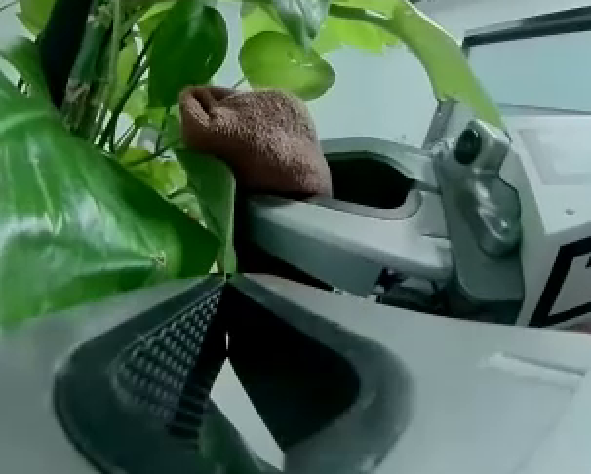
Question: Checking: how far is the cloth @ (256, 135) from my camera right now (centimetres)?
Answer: approximately 10.6cm

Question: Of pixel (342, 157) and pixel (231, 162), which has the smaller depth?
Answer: pixel (231, 162)

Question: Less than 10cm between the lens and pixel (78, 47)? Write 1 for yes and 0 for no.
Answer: 0

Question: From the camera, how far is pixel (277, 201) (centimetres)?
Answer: approximately 13.4cm

